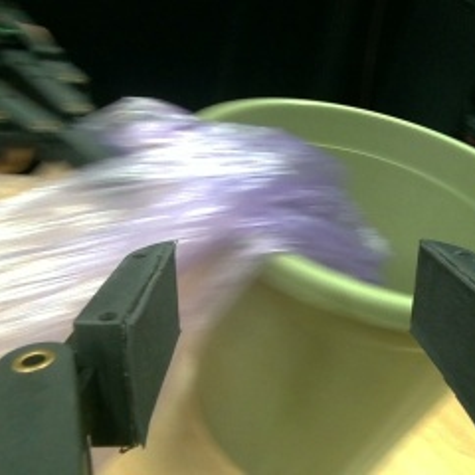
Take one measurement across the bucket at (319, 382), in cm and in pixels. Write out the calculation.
True size ≈ 21.6 cm
Opposite edges: (394, 443), (397, 118)
Size in pixels = √((397 − 394)² + (443 − 118)²) = 325 px
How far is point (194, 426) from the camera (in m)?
0.30
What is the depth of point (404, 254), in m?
0.33
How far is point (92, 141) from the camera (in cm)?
19.7
